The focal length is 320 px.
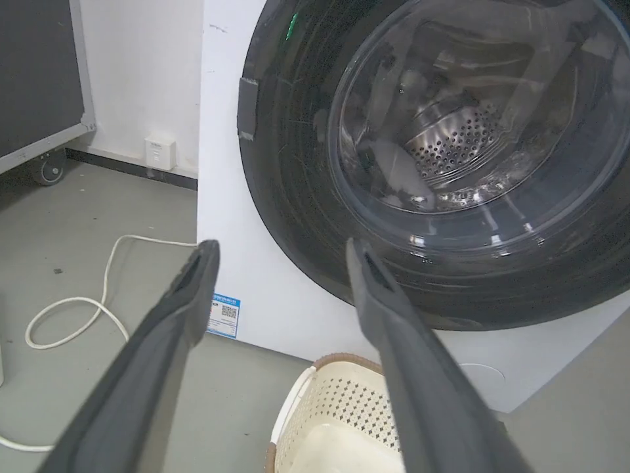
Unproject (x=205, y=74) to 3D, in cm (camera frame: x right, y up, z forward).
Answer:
(-12.4, 18.3, 34.8)

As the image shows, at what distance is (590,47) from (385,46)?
19.7 cm

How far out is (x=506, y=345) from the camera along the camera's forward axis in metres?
0.52

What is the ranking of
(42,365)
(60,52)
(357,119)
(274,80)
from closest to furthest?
(274,80)
(357,119)
(42,365)
(60,52)

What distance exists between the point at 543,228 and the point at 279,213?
0.32m

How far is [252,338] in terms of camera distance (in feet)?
1.98

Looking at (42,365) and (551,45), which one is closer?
(551,45)

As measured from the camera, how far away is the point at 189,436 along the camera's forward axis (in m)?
0.49

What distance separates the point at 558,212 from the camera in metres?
0.40

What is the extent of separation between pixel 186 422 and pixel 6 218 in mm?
800

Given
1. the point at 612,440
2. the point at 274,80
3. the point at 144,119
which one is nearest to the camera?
the point at 274,80

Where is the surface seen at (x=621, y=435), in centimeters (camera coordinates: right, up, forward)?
(61.7, -40.1, 66.2)

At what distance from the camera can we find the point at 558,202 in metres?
0.40

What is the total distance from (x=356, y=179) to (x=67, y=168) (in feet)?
3.82

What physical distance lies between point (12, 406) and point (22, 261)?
0.39 meters

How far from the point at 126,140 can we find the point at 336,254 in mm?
985

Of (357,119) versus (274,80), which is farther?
(357,119)

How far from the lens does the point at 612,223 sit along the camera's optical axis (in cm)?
35.3

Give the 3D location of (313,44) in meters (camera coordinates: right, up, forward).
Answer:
(-0.002, 0.190, 0.311)

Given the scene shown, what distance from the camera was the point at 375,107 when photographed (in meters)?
0.38

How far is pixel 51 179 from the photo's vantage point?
95.4 centimetres

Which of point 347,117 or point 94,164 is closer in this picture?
point 347,117

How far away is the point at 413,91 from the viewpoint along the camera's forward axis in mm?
373
